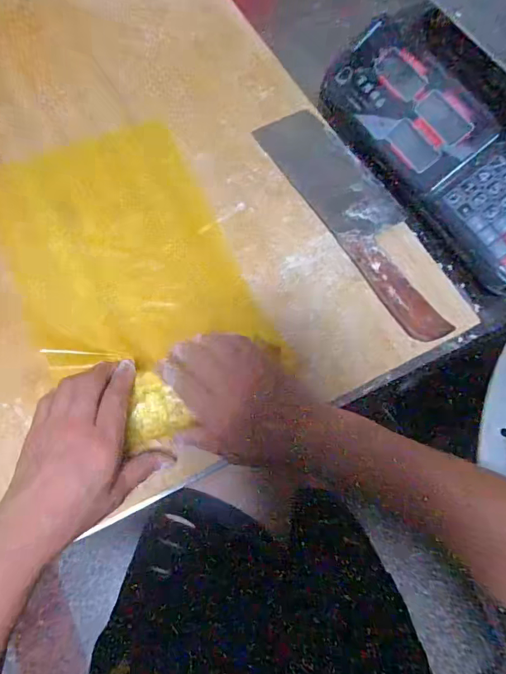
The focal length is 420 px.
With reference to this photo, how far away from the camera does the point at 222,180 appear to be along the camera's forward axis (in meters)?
0.468

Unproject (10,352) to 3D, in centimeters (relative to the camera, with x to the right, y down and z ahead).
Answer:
(-22.9, 1.5, 37.4)

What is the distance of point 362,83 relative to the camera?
0.516 metres

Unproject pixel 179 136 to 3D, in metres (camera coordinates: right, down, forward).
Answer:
(-0.087, -0.226, 0.493)

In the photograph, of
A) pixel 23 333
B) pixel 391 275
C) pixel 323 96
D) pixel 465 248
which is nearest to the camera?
pixel 23 333

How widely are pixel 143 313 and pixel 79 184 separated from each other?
0.555 feet

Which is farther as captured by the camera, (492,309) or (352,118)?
(352,118)

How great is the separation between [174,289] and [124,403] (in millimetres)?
142

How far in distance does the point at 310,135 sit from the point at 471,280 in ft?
0.788

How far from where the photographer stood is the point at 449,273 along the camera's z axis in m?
0.492

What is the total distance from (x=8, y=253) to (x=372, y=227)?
0.370 metres

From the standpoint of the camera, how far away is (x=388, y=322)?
1.394ft

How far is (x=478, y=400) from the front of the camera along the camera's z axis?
0.421 m

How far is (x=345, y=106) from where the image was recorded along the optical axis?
52.3cm

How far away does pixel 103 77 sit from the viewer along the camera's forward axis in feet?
1.734

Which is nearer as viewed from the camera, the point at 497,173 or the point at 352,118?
the point at 497,173

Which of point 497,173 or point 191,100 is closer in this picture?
point 497,173

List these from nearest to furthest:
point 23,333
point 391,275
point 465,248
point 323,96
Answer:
point 23,333 → point 391,275 → point 465,248 → point 323,96

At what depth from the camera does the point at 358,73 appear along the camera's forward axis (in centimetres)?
51.6

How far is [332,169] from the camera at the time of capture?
49.3 cm

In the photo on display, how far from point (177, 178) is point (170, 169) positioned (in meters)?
0.014

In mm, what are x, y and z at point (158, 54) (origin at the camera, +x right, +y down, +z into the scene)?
(-123, -354, 551)

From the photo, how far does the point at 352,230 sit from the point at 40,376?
0.340 metres
